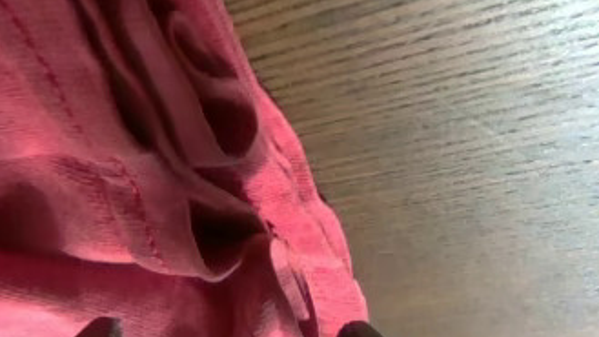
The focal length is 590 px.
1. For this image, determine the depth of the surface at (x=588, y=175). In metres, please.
Roughly 0.124 m from the viewpoint.
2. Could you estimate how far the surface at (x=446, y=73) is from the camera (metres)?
0.098 m from the camera.
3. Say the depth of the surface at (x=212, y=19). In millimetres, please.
Approximately 81 mm.
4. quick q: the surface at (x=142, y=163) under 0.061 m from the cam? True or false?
False
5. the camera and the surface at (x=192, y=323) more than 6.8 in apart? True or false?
False
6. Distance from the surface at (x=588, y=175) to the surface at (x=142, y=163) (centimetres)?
It comes to 8.8 cm.
